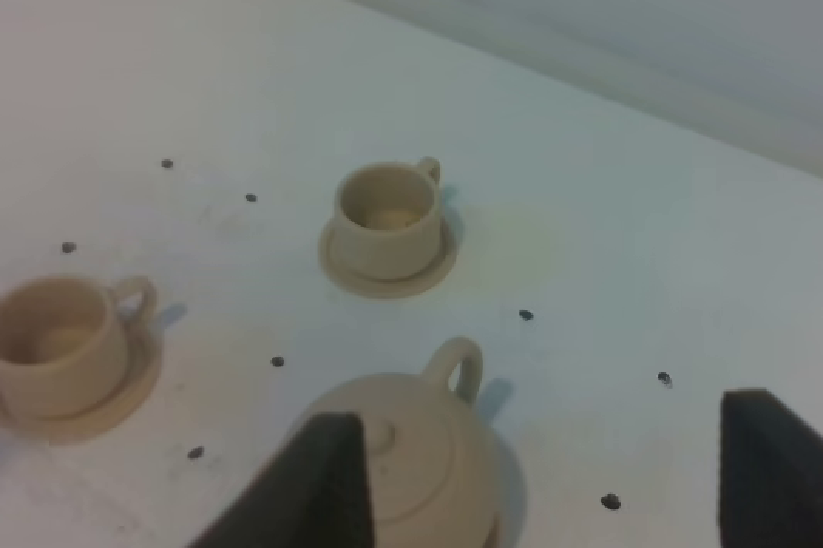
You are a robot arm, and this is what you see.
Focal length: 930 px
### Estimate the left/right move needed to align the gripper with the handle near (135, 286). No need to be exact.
Left: 17 centimetres

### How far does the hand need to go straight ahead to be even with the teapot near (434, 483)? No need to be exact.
About 18 centimetres

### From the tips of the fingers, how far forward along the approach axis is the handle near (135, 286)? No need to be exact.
About 29 centimetres

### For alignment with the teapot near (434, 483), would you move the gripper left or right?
Left

